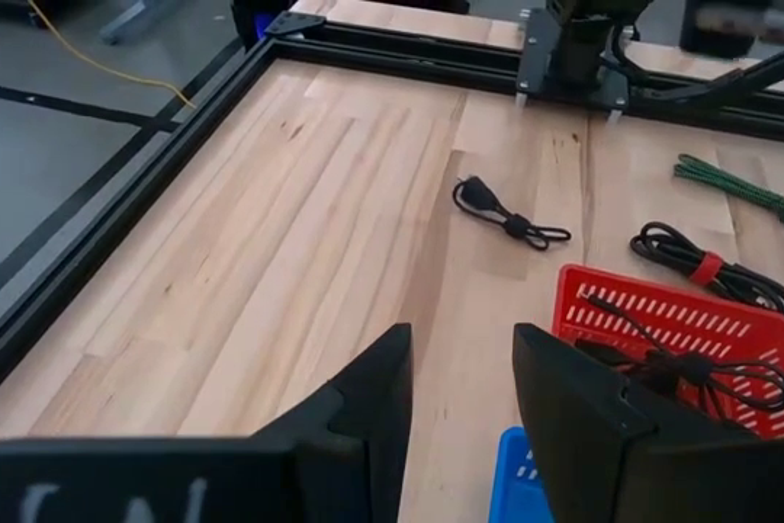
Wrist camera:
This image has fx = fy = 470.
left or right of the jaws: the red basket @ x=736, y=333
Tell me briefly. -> Right.
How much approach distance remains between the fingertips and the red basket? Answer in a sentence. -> That'd be 18.7 centimetres.
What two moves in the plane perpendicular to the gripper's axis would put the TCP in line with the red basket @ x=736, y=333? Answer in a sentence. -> It's 20.3 centimetres right and 9.6 centimetres down.
